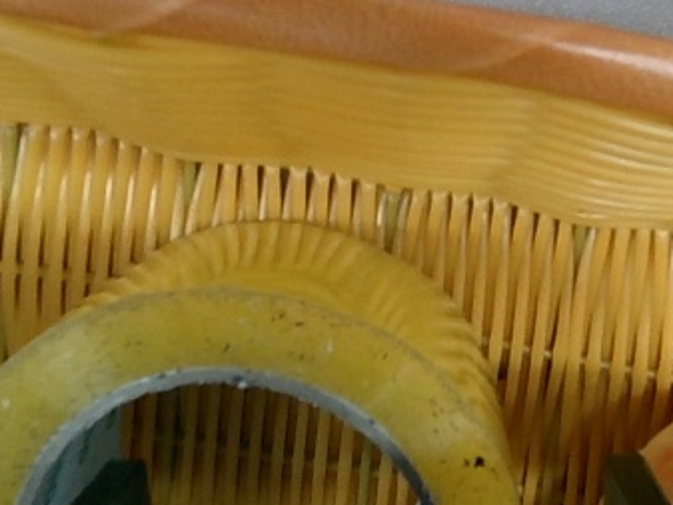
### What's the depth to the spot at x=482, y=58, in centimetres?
10.5 cm

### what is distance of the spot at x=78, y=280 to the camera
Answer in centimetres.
18.7 cm

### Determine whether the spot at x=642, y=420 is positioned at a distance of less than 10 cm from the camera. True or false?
false

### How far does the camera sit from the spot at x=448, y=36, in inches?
4.1 in

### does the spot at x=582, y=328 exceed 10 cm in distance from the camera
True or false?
true

